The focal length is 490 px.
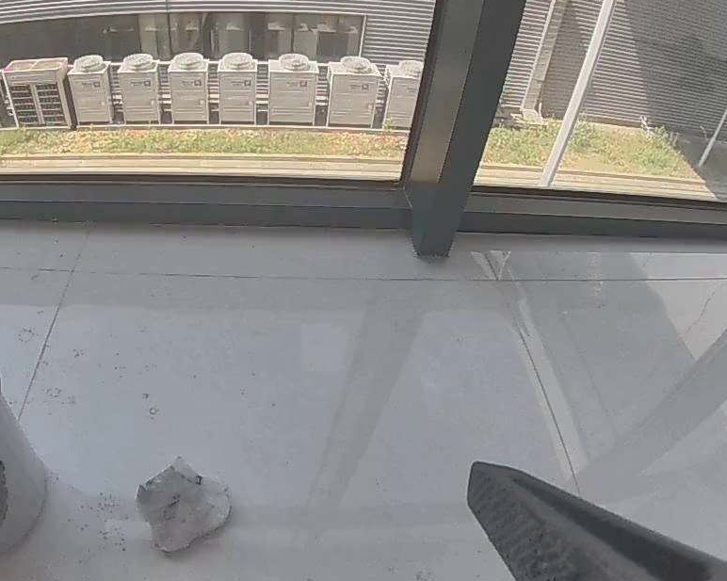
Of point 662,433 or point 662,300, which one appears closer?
point 662,433

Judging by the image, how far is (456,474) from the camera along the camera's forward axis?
671 mm

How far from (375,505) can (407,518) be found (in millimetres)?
44

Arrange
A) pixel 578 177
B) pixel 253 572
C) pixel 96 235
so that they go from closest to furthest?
1. pixel 253 572
2. pixel 96 235
3. pixel 578 177

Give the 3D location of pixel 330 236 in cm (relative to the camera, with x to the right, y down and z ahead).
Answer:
(-6.4, -10.4, 95.7)

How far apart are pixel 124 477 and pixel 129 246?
0.454 meters

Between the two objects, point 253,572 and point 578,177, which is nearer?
point 253,572

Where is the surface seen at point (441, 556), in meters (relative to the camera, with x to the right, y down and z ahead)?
(0.108, 0.330, 0.592)

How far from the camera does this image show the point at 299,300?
832 mm

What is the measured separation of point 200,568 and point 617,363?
74.4 centimetres

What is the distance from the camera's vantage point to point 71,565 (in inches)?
18.80

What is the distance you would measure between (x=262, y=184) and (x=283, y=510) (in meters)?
0.625

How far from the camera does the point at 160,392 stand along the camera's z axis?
66.2 cm

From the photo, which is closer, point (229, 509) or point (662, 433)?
point (229, 509)

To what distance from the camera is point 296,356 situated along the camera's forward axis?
2.479 ft

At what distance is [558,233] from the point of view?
1.086 metres

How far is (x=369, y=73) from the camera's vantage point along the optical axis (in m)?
0.851

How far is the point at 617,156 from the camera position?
41.95 inches

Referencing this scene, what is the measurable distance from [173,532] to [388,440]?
12.28 inches

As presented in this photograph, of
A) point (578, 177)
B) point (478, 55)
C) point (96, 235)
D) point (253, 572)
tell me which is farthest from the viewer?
point (578, 177)

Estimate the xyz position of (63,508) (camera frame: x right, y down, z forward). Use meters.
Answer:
(-0.361, 0.289, 0.518)

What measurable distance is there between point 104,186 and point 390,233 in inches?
23.32

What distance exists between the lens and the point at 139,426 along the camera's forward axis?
62.1 cm
